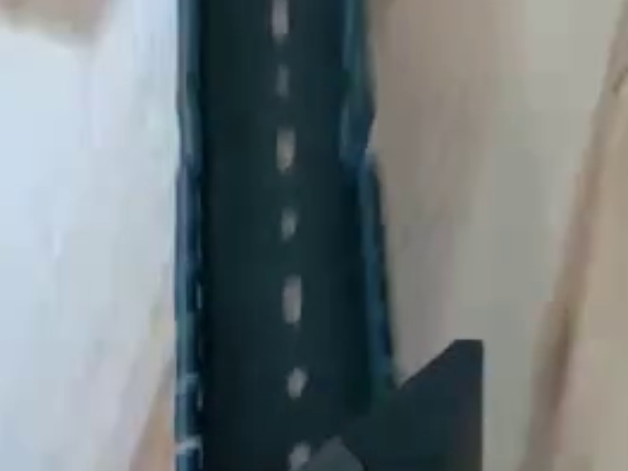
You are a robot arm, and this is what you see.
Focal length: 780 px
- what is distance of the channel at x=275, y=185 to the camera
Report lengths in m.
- Around 0.257 m.
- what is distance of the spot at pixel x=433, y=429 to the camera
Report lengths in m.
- Around 0.075 m.
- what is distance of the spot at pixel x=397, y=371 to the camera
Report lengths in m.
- Around 0.237 m.
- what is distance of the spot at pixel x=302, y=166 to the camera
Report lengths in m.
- Around 0.259 m.
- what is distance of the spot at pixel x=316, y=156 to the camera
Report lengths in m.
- Around 0.261 m.
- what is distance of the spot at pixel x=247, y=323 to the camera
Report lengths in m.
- Around 0.242 m.
